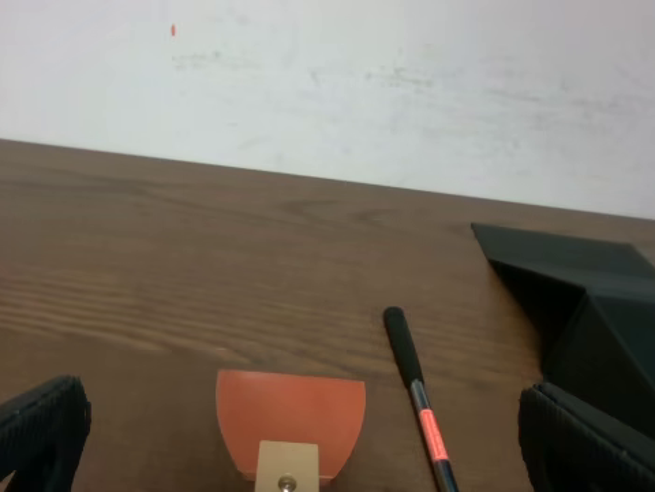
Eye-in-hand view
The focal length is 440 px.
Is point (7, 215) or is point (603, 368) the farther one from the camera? point (7, 215)
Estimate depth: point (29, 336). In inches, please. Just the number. 12.2
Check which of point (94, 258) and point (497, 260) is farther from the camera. point (497, 260)
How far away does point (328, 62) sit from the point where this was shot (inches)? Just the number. 21.4
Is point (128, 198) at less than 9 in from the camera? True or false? false
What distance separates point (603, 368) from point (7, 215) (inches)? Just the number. 21.4
